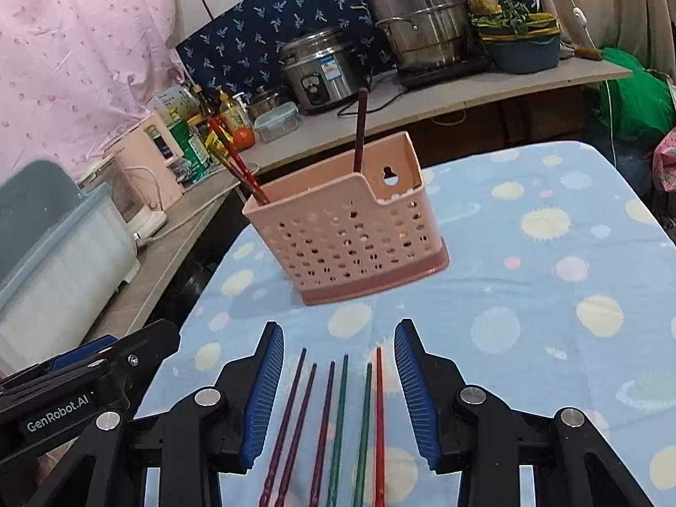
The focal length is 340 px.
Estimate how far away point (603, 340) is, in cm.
21.9
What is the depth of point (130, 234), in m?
0.578
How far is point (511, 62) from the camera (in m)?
0.721
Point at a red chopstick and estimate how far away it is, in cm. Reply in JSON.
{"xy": [325, 415], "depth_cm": 28.9}
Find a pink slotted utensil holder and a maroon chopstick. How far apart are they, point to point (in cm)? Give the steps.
Pink slotted utensil holder: at (346, 233), depth ~ 35.1 cm
Maroon chopstick: at (288, 410), depth ~ 30.9 cm
Gap across the image ~ 18.5 cm
Depth gap = 35.1 - 30.9 = 4.2 cm
Straight-line distance = sqrt(gap across the image**2 + depth gap**2) = sqrt(18.5**2 + 4.2**2) = 19.0 cm
